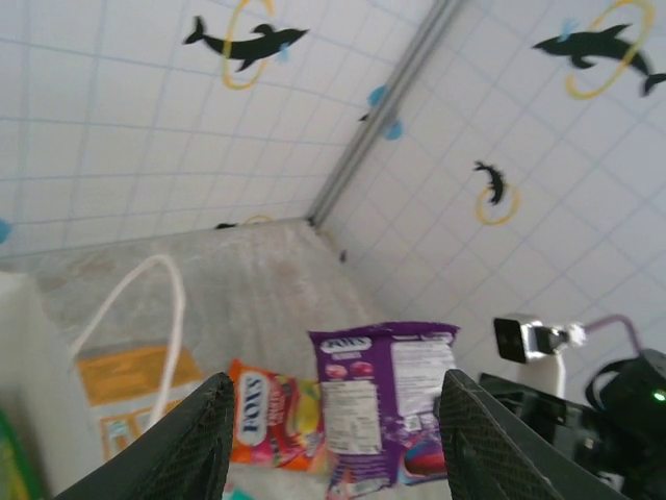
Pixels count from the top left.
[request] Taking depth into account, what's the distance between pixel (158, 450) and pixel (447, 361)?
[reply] My estimate is 13 in.
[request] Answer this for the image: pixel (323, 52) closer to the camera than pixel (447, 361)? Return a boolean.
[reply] false
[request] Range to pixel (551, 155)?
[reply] It's 26 in away.
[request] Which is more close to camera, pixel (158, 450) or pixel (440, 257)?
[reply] Looks like pixel (158, 450).
